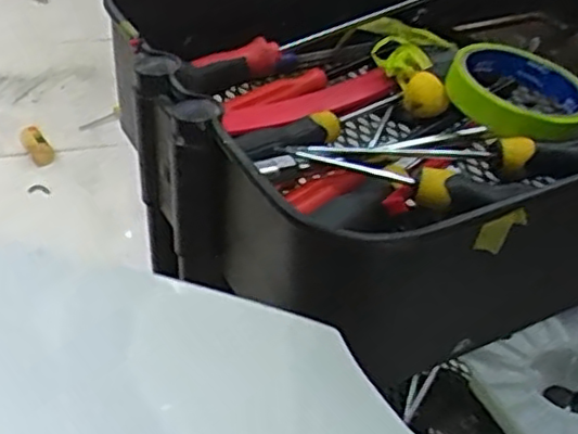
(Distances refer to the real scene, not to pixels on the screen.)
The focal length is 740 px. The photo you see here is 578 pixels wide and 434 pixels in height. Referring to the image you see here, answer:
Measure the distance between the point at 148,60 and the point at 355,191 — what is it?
0.13m

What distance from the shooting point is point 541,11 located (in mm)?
562

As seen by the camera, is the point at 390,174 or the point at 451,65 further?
the point at 451,65

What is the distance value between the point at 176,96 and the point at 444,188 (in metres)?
0.15

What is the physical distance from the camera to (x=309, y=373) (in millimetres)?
150

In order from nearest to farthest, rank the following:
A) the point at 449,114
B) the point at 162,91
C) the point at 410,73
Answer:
the point at 162,91 < the point at 449,114 < the point at 410,73

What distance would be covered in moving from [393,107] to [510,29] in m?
0.16

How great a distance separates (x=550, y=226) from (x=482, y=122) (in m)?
0.08

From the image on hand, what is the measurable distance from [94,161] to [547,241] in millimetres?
1675

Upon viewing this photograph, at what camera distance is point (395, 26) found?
1.808 ft

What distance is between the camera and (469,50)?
0.47m

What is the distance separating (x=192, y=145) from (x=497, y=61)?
0.23 metres

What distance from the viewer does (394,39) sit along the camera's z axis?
1.733 ft

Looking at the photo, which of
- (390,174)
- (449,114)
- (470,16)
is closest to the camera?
(390,174)

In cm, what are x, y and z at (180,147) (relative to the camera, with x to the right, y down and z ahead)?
(-5.1, -3.3, 34.4)

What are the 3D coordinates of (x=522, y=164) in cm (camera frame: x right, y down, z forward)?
(13.0, -2.9, 41.4)

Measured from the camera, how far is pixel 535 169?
1.319 feet

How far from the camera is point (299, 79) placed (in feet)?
1.65

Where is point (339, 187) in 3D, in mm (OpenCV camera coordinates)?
(28, -16, 408)

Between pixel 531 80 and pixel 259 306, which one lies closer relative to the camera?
pixel 259 306

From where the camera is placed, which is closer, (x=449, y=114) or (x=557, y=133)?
(x=557, y=133)

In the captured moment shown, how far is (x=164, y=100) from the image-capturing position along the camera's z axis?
368 mm

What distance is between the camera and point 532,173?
1.328ft
